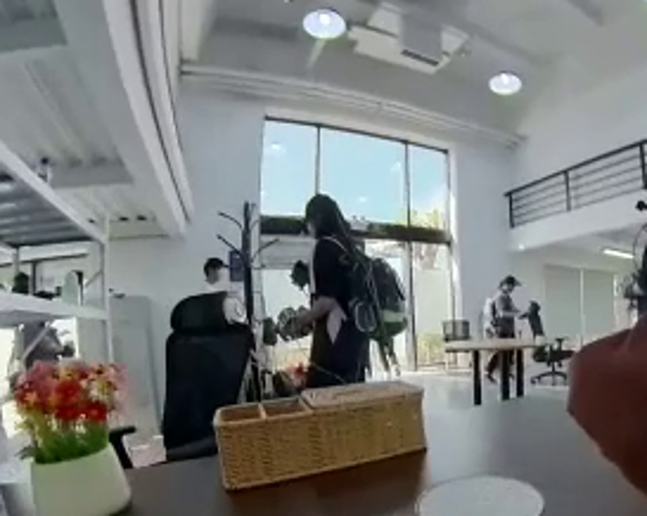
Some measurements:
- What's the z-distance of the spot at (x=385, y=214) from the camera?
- 595.1 cm
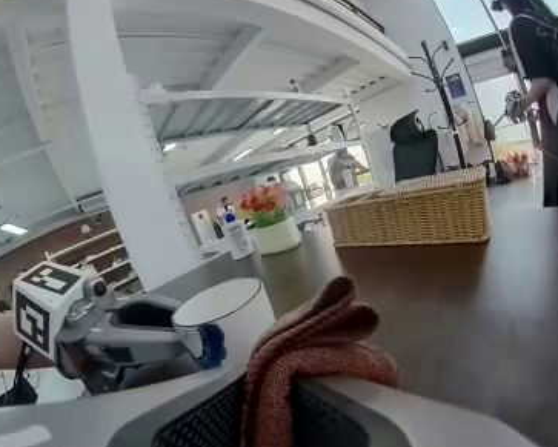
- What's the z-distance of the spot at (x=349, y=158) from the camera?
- 242.1 cm
